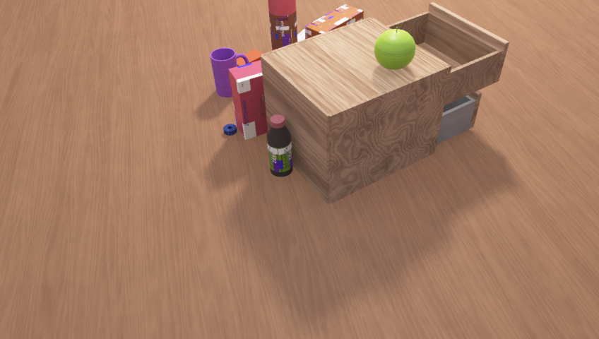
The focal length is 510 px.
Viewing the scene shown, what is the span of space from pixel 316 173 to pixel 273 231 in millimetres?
151

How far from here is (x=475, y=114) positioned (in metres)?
1.198

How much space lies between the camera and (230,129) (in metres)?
1.251

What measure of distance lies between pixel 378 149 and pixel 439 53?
1.228ft

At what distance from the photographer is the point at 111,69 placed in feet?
4.915

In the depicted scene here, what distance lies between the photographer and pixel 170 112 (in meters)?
1.333

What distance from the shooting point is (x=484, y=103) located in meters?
1.312

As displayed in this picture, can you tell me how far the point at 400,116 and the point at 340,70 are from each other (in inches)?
5.99

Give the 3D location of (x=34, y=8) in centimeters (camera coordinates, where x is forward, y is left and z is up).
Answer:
(181.5, 94.0, 57.1)

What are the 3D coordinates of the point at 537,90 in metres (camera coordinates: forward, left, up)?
(1.344, -0.627, 0.207)

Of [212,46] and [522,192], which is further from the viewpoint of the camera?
[212,46]

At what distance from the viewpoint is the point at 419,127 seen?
3.570 feet

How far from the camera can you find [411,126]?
1.069 meters

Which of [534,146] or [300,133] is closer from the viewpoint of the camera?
[300,133]

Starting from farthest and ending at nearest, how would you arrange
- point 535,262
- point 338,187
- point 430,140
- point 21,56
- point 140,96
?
1. point 21,56
2. point 140,96
3. point 430,140
4. point 338,187
5. point 535,262

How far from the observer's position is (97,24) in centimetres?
171.0

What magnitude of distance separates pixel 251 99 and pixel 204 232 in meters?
0.330
